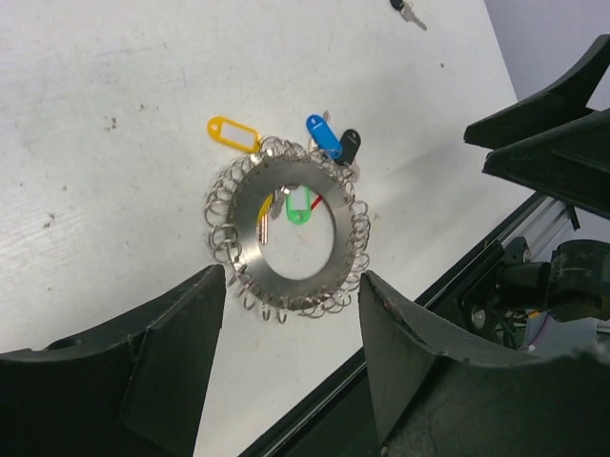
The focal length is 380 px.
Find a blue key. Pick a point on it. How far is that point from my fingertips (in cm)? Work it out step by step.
Where the fingertips would meet: pixel (290, 275), depth: about 14.9 cm
Blue key: pixel (322, 136), depth: about 36.7 cm
Forward = object depth - fingertip depth = 36.7 - 14.9 = 21.8 cm
Right of the fingertips: about 2.4 cm
Down from the fingertips: about -11.1 cm
Straight-line distance = sqrt(forward^2 + right^2 + down^2) = sqrt(21.8^2 + 2.4^2 + (-11.1)^2) = 24.6 cm
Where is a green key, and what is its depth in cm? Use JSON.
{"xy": [298, 208], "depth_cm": 34.4}
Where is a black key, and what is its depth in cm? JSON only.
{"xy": [349, 145], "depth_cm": 38.8}
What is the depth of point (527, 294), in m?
0.47
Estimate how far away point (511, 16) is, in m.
0.63
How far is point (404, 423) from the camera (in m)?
0.08
